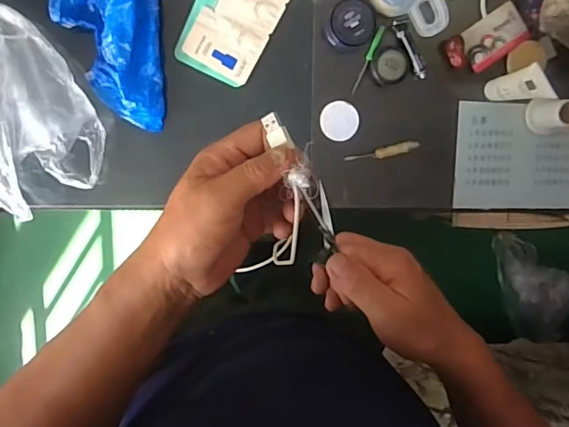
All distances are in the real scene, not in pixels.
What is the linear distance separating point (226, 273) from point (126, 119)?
31.3 cm

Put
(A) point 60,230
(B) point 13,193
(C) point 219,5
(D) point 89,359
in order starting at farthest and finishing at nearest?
(A) point 60,230, (C) point 219,5, (B) point 13,193, (D) point 89,359

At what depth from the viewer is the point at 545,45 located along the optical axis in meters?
0.637

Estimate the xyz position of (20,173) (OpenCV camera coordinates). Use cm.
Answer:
(-33.7, -5.1, 64.1)

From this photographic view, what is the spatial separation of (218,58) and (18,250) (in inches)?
45.45

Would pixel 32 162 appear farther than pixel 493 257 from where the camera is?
No

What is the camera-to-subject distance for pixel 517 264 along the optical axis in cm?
154.2

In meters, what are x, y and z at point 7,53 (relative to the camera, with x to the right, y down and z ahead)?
(-0.306, -0.177, 0.555)

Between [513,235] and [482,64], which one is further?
[513,235]

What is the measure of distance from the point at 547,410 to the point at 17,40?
1.177 metres

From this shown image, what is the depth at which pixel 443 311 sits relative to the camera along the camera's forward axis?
0.382m

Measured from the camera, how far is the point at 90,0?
57.5 cm

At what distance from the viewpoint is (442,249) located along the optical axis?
5.104 ft

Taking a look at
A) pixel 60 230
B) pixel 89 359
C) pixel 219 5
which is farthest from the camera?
pixel 60 230

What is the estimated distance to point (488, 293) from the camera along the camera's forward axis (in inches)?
61.44

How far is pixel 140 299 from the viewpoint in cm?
33.8

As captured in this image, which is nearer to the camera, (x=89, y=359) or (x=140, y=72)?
(x=89, y=359)

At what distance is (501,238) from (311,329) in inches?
50.13

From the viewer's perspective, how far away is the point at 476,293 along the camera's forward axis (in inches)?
61.29

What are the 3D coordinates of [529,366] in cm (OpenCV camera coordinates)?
(61.9, 38.6, 123.9)

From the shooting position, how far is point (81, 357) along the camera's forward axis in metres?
0.337

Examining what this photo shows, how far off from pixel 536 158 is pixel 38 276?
1.386 meters

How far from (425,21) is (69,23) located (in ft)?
1.364
